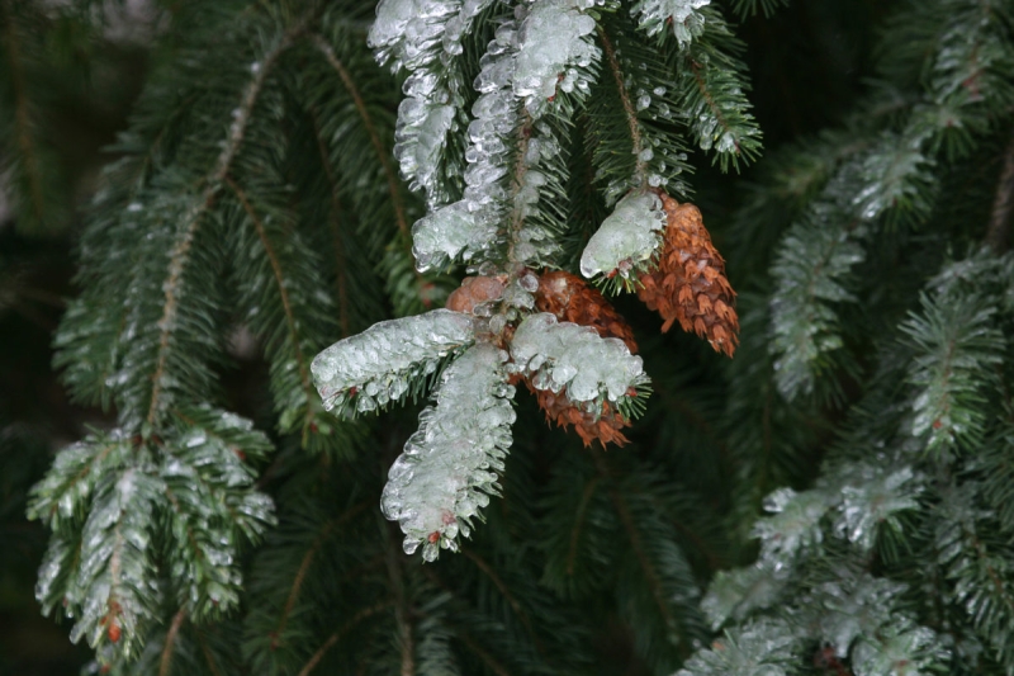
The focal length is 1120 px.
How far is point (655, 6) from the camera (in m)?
0.297
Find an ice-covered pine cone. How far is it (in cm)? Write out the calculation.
Location: (602, 321)
Edges: (569, 273), (590, 444)
Size in the image = √((590 − 569)² + (444 − 273)²) = 172 px
True size ≈ 4.7 cm
Distance = focal length × true size ÷ size in the image = 1120 × 4.7 ÷ 172 = 30.6 cm
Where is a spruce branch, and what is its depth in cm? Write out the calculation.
Location: (198, 216)
Edges: (145, 417), (301, 26)
Size in the image = √((301 − 145)² + (417 − 26)²) = 421 px
True size ≈ 15.6 cm
Distance = focal length × true size ÷ size in the image = 1120 × 15.6 ÷ 421 = 41.5 cm
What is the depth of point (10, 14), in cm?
53.4
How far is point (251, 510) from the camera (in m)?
0.365
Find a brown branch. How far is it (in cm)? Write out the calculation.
Location: (285, 302)
Edges: (227, 175), (306, 442)
Size in the image = √((306 − 227)² + (442 − 175)²) = 278 px
True size ≈ 9.8 cm
Distance = focal length × true size ÷ size in the image = 1120 × 9.8 ÷ 278 = 39.5 cm
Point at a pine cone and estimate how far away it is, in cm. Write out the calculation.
Location: (691, 280)
Edges: (663, 194), (716, 350)
Size in the image = √((716 − 663)² + (350 − 194)²) = 165 px
True size ≈ 4.3 cm
Distance = focal length × true size ÷ size in the image = 1120 × 4.3 ÷ 165 = 29.2 cm
